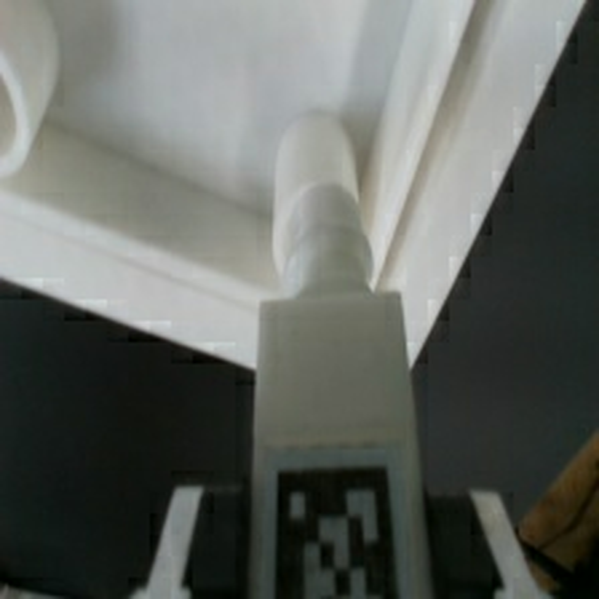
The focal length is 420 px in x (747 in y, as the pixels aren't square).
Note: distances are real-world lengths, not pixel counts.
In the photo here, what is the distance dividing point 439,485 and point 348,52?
18.6 cm

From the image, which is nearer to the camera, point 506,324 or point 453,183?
point 453,183

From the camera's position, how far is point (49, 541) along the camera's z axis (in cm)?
31.4

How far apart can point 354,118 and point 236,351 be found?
0.074 metres

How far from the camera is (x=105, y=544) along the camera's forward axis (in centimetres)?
31.5

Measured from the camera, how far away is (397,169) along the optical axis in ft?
0.479

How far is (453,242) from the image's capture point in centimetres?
15.6

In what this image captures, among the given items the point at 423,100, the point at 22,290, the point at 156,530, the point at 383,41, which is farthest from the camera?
the point at 156,530

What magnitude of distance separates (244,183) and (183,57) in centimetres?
3.7

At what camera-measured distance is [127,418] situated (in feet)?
0.818

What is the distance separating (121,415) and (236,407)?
68 mm

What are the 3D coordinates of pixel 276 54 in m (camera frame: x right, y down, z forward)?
(-0.010, -0.050, 0.156)

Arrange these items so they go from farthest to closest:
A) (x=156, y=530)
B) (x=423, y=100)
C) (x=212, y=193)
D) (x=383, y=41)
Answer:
1. (x=156, y=530)
2. (x=212, y=193)
3. (x=383, y=41)
4. (x=423, y=100)

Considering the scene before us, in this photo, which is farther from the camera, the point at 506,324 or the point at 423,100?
the point at 506,324

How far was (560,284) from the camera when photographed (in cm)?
20.4

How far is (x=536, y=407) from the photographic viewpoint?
0.243 m

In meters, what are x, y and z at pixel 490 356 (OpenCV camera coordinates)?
(0.100, 0.019, 0.226)

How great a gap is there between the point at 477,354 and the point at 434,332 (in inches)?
1.01

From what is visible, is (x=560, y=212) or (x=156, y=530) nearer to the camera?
(x=560, y=212)

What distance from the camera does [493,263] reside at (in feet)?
0.654

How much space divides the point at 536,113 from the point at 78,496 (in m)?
0.295

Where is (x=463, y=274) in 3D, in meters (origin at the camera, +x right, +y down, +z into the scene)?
(0.077, -0.006, 0.203)

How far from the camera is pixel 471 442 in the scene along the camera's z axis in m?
0.257
